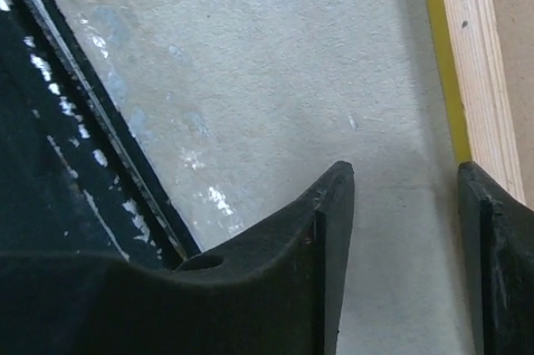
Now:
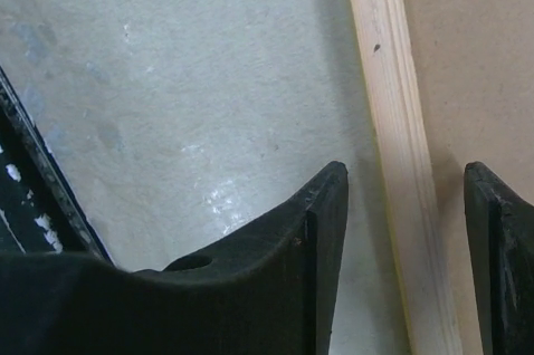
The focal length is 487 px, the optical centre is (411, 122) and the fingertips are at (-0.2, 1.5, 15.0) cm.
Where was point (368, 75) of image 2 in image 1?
[455, 51]
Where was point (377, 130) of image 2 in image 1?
[464, 103]
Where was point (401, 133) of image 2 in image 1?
[487, 105]
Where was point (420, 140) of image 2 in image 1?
[505, 112]
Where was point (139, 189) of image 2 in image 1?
[222, 171]
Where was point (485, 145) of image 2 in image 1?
out of view
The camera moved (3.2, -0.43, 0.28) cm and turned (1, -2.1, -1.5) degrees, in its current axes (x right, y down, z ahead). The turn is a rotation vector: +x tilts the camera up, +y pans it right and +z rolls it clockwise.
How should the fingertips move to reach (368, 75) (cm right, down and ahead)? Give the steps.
Match in image 1: (455, 51)
Lens distortion: small
Without the rotation = (455, 51) rotated by (-1, 2.1, 1.5) degrees = (475, 61)
Parallax in x = 475 − 368 = 107 px
Pixels from centre = 475 − 411 = 64 px
Depth = (focal length × move right − pixels from centre × move ahead) / parallax = (487 × 3.2 − 64 × 0.28) / 107 = (1558.4 − 17.92) / 107 = 1540.48 / 107 = 14.4 cm
Right of the camera = (x − centre x) × depth / focal length = (368 − 411) × 14.4 / 487 = -1.3 cm
Down from the camera = (y − centre y) × depth / focal length = (75 − 122) × 14.4 / 487 = -1.4 cm
From the fingertips = (right, down, depth) − fingertips = (-1.3, -1.4, 14.4) − (-0.2, 1.5, 15.0) = (-1.1, -2.9, -0.6) cm
Between the fingers? no
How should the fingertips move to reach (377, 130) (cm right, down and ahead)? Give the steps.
Match in image 1: (464, 103)
Lens distortion: small
Without the rotation = (464, 103) rotated by (-1, 2.1, 1.5) degrees = (482, 113)
Parallax in x = 482 − 377 = 105 px
Pixels from centre = 482 − 411 = 71 px
Depth = (focal length × move right − pixels from centre × move ahead) / parallax = (487 × 3.2 − 71 × 0.28) / 105 = (1558.4 − 19.88) / 105 = 1538.52 / 105 = 14.7 cm
Right of the camera = (x − centre x) × depth / focal length = (377 − 411) × 14.7 / 487 = -1.0 cm
Down from the camera = (y − centre y) × depth / focal length = (130 − 122) × 14.7 / 487 = 0.2 cm
From the fingertips = (right, down, depth) − fingertips = (-1.0, 0.2, 14.7) − (-0.2, 1.5, 15.0) = (-0.8, -1.3, -0.3) cm
Between the fingers? maybe
